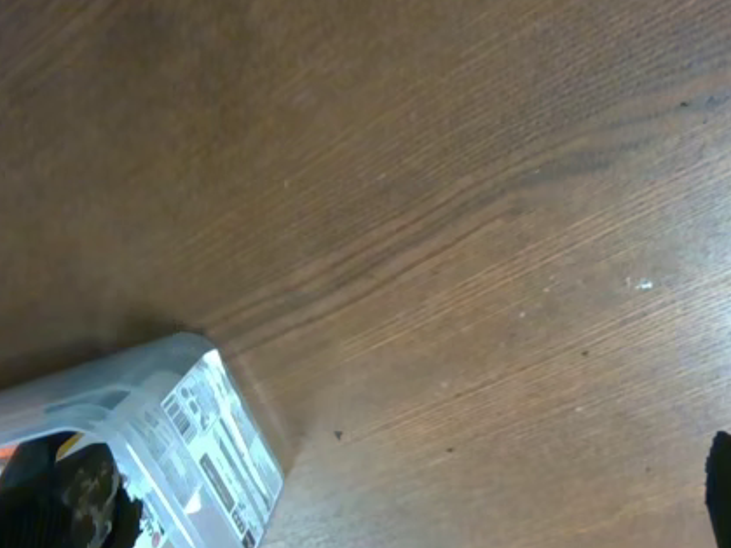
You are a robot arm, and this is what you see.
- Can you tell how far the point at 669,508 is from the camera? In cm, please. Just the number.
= 29.8
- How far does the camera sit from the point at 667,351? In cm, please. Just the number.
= 26.8
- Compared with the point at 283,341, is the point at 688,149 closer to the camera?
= Yep.
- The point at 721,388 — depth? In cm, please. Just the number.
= 26.9
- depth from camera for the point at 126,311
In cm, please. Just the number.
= 31.6
